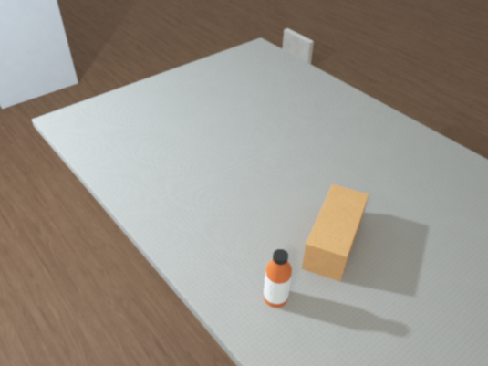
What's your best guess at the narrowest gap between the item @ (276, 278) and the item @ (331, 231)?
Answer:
3.0 inches
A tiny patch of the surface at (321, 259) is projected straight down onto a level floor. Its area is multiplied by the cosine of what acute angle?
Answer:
90°
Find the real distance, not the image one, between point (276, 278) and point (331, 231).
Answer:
7.6 inches
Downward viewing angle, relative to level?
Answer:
41°
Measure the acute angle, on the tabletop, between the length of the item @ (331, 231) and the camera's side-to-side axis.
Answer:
67°
